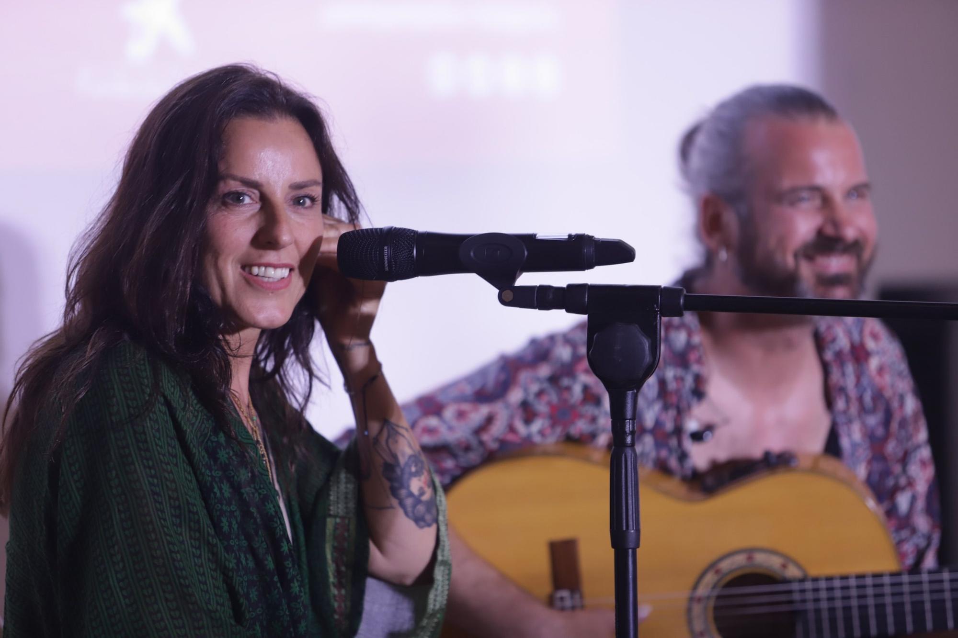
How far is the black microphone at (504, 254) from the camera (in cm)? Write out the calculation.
Opposite edges: (337, 250), (634, 260)
Physical size across the view: about 25.8 cm
Size in the image = sqrt((634 - 337)^2 + (260 - 250)^2) = 297 px
Focal length: about 4180 px
Depth = focal length * physical size / size in the image = 4180 * 25.8 / 297 = 363.1 cm
